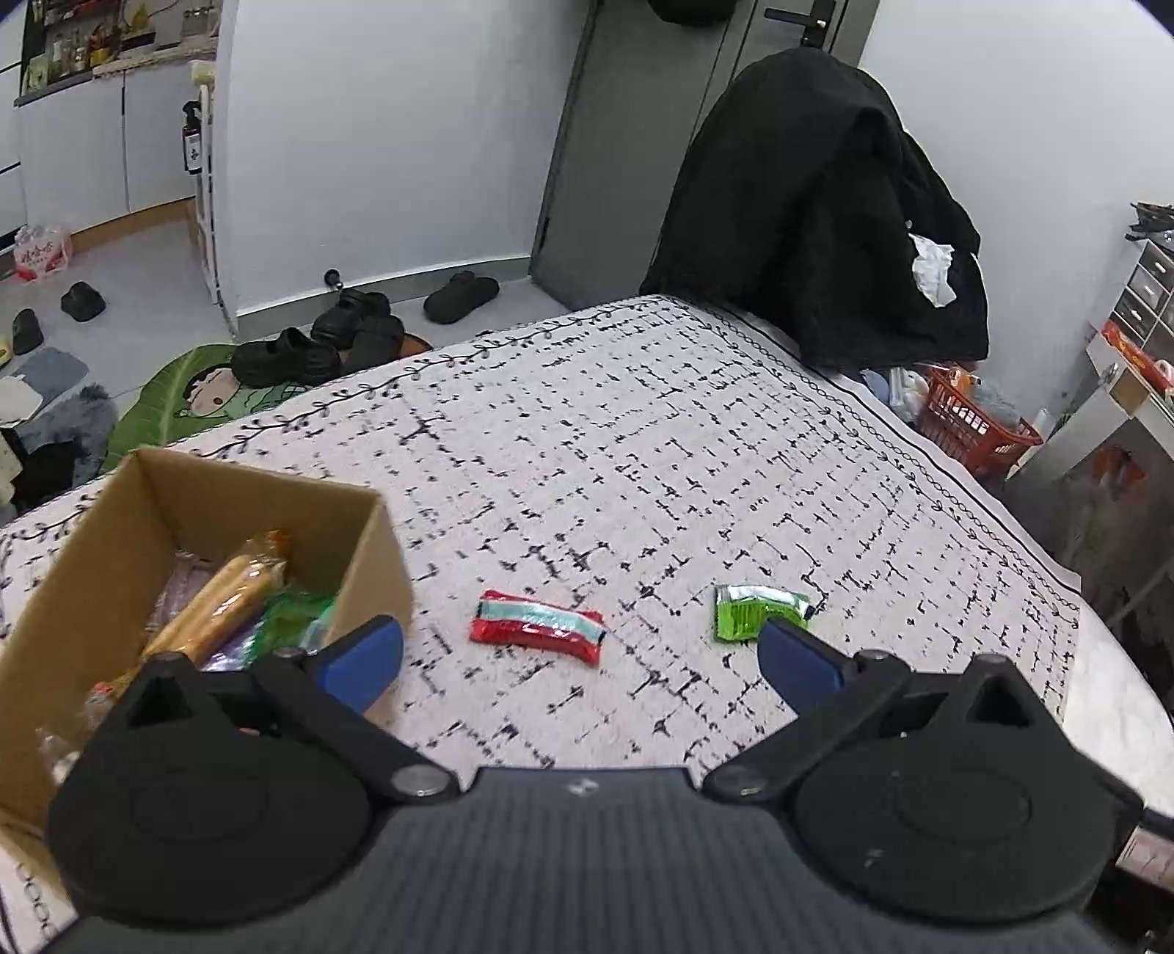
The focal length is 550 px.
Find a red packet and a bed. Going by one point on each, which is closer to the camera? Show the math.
Red packet: at (538, 626), depth ≈ 29.1 cm
Bed: at (661, 441), depth ≈ 43.8 cm
Depths: 29.1 < 43.8
Answer: red packet
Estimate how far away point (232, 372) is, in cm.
102.4
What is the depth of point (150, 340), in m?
1.099
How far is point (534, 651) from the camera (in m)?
0.296
